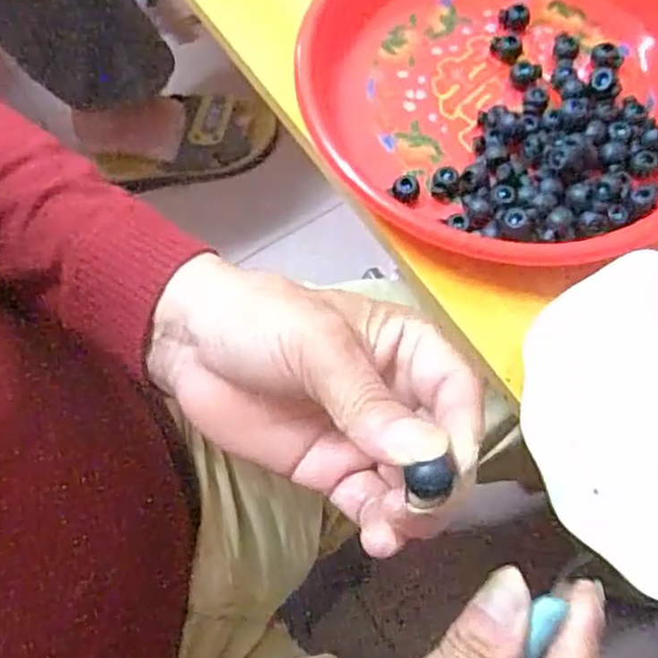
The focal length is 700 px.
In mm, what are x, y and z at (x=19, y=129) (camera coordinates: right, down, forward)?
(-145, -91, 338)

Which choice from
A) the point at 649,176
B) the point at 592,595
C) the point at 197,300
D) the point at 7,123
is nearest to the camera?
the point at 592,595

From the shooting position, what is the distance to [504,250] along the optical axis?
37.6 cm

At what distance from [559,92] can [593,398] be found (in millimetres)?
191

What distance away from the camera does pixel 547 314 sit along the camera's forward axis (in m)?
0.37

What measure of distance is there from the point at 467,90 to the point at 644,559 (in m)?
0.29

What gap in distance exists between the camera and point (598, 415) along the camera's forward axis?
1.180 feet

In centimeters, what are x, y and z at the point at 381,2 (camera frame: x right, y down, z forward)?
(3.3, -20.9, 48.3)

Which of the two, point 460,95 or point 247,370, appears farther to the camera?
point 460,95

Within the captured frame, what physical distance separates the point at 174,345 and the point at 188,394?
0.02 m

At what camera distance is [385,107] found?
44.8 cm

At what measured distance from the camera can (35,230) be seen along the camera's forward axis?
30.1cm

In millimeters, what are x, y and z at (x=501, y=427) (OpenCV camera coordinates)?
(112, 66, 456)

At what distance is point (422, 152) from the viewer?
1.419 feet

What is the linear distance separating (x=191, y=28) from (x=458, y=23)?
780 millimetres

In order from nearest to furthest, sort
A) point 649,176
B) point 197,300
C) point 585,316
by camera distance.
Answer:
point 197,300 < point 585,316 < point 649,176

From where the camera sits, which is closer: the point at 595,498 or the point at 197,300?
the point at 197,300

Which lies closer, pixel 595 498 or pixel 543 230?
pixel 595 498

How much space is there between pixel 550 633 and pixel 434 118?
31.7 centimetres

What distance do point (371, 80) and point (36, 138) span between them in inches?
8.31

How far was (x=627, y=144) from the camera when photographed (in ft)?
1.39

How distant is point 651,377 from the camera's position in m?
0.37

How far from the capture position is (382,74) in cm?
45.6
